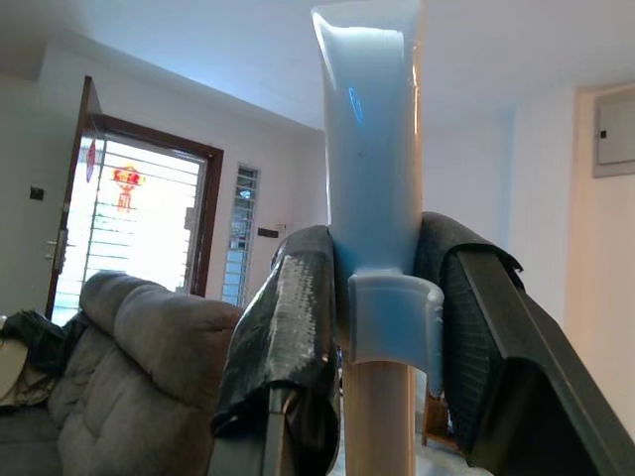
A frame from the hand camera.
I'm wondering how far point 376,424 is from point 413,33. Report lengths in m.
0.088 m
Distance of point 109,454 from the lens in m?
0.873 m
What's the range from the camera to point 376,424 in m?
0.097 m
